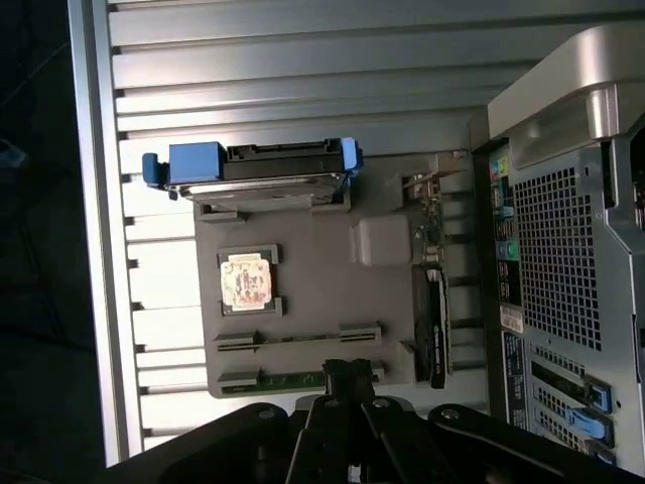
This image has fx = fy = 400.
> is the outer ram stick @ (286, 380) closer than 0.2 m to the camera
Nope.
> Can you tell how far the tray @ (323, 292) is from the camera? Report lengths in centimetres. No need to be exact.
36 cm.
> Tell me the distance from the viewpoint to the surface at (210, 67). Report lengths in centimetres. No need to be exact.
37 cm.
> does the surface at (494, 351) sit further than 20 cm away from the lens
Yep.
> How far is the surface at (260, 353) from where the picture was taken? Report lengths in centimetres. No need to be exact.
36 cm.
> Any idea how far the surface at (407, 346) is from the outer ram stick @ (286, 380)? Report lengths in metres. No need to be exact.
0.11 m.
